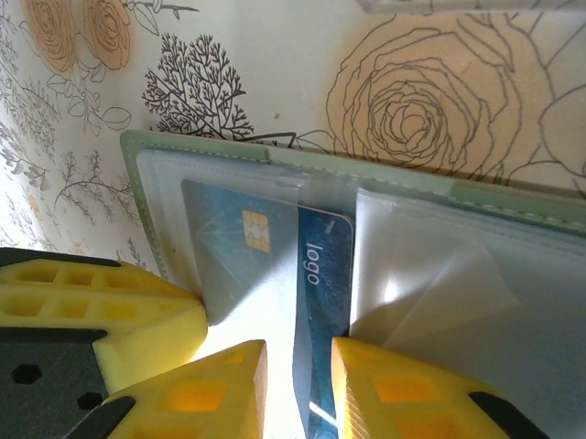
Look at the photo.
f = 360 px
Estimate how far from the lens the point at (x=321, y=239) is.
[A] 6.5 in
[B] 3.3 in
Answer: B
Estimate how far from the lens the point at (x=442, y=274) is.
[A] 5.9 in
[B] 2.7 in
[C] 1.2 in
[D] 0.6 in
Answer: B
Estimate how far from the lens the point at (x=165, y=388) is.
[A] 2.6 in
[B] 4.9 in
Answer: A
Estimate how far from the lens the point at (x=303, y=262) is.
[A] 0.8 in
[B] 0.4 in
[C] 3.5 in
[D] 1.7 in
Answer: C
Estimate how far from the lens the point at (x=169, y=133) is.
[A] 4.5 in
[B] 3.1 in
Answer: A
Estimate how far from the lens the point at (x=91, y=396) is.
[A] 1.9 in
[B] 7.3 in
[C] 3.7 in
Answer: C
